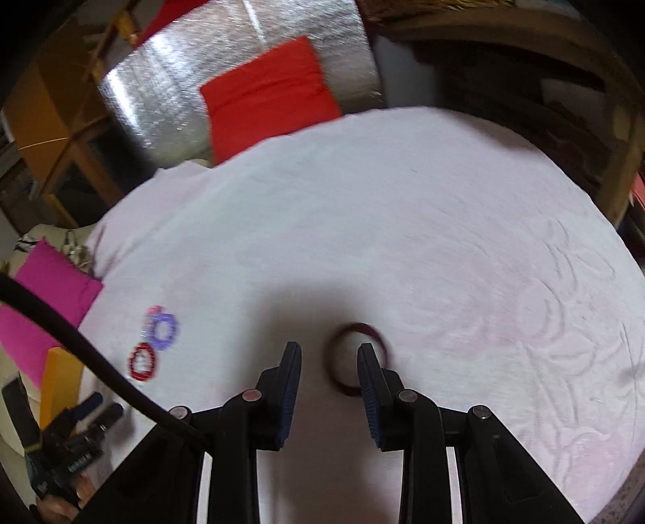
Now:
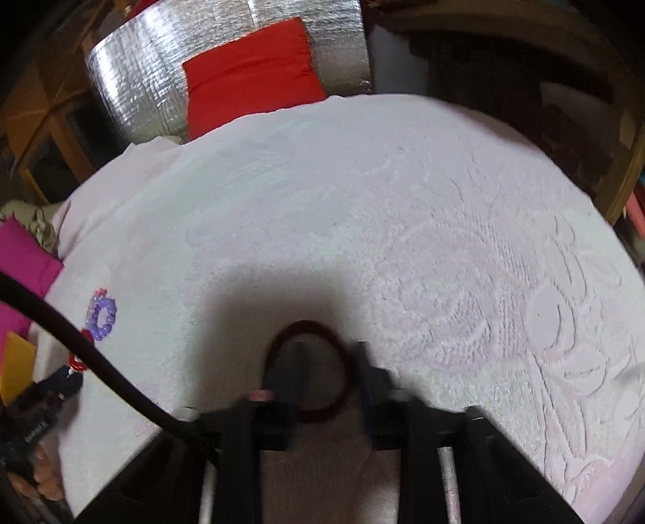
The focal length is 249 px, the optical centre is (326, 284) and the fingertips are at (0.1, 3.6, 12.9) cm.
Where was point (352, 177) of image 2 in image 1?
[376, 199]
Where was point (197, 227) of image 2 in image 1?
[246, 250]
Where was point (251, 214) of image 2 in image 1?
[294, 237]
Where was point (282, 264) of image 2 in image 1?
[327, 280]
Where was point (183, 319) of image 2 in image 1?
[247, 328]
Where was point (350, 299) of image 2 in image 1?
[379, 305]
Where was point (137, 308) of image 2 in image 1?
[199, 321]
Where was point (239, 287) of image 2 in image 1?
[293, 300]
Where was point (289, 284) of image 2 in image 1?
[332, 296]
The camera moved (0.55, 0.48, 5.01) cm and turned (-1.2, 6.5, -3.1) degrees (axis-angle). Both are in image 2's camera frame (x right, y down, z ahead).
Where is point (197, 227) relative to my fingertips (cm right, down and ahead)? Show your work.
In image 1: (246, 250)
Lens distortion: too large to triangulate
Depth by eye ≈ 21.6 cm
Right of the camera ≈ -12.7 cm
Down from the camera ≈ -5.6 cm
From the fingertips = (right, down, depth) - fingertips = (-12.7, -5.6, 21.6) - (0.1, 3.6, 12.9) = (-12.8, -9.2, 8.7) cm
Would closing now pinch that exact spot? no
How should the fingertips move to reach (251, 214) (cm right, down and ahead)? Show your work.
In image 1: (294, 237)
Lens distortion: too large to triangulate
Depth by eye ≈ 20.9 cm
Right of the camera ≈ -6.7 cm
Down from the camera ≈ -6.3 cm
From the fingertips = (right, down, depth) - fingertips = (-6.7, -6.3, 20.9) - (0.1, 3.6, 12.9) = (-6.8, -9.9, 8.0) cm
Would closing now pinch that exact spot? no
